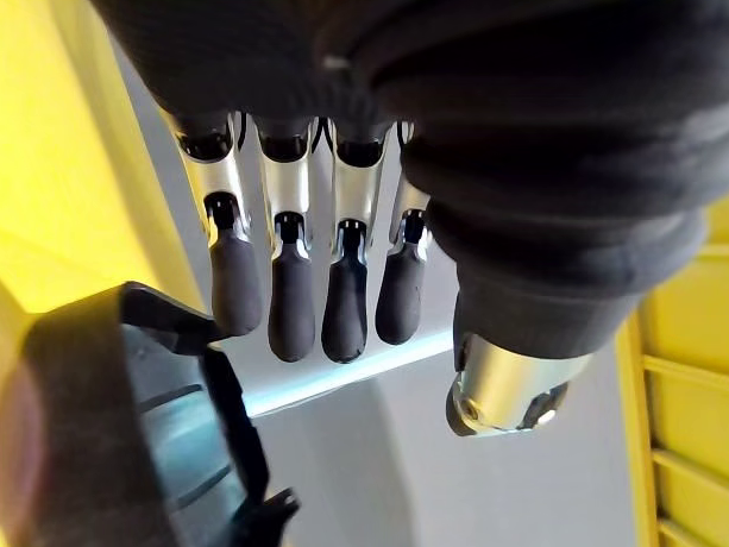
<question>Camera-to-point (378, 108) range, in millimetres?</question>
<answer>64 millimetres.</answer>
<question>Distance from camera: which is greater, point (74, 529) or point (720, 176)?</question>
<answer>Point (74, 529).</answer>
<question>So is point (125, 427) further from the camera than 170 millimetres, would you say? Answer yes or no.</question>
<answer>No.</answer>
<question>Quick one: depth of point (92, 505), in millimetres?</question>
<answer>81 millimetres.</answer>
